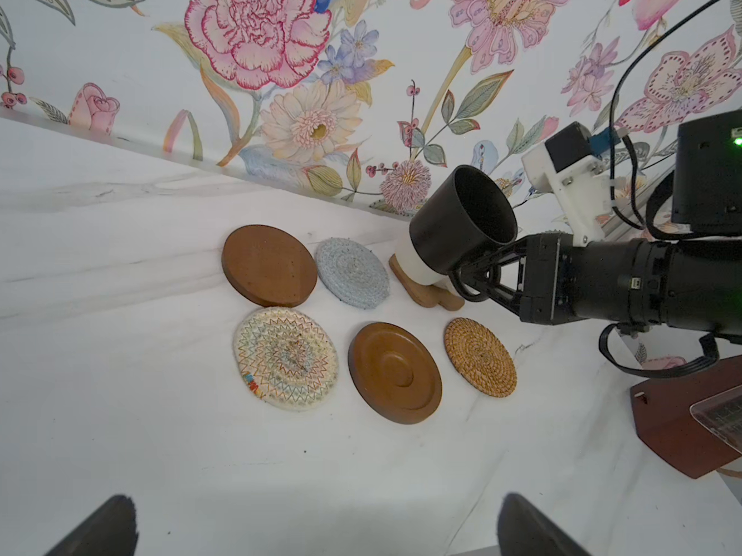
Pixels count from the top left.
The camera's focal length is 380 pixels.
The lateral offset of the black cup located at column 465, row 222 from the gripper fingertips is 5.3 inches right.
The grey coaster located at column 354, row 275 lies roughly 15.0 inches from the fingertips.
The side of the gripper that the tan flower-shaped coaster located at column 476, row 352 is on is the right.
Ignoring sideways offset, the black cup located at column 465, row 222 is ahead of the fingertips along the tool axis by 10.8 inches.
